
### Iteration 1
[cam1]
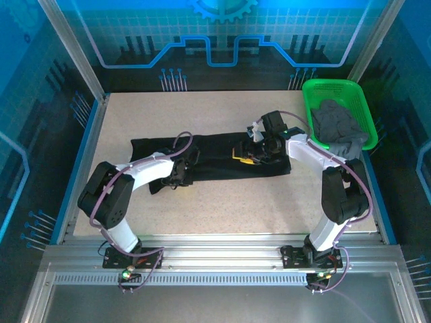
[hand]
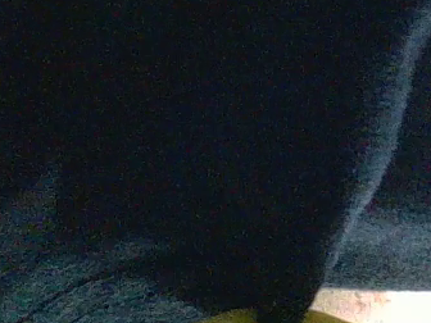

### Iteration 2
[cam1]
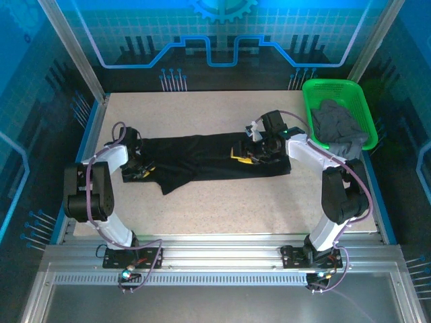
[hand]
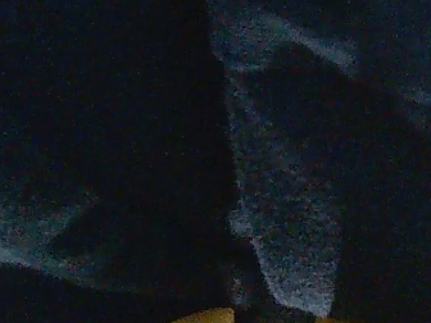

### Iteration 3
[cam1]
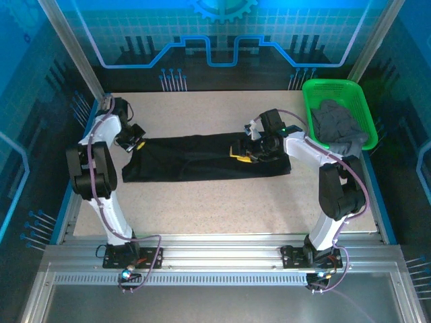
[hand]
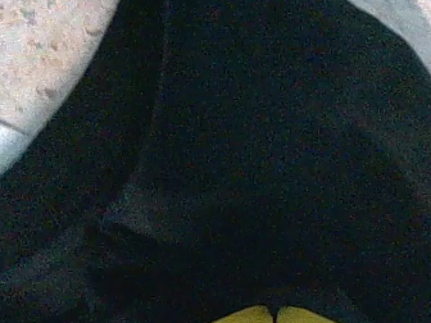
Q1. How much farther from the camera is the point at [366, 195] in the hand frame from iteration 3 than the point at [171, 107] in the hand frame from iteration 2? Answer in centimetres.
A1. 4.8 cm.

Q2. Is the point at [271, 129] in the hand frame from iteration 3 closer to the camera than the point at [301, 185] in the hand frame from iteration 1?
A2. Nope.

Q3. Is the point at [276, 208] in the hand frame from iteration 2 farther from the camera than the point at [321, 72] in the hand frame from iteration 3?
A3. Nope.

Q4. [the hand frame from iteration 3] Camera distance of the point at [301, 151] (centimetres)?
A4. Roughly 12.9 cm.

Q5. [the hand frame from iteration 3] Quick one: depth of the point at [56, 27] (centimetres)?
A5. Roughly 12.0 cm.

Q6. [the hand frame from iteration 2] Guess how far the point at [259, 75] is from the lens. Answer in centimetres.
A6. Roughly 8.4 cm.

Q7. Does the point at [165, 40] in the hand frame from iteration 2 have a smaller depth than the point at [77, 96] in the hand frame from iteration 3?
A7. Yep.

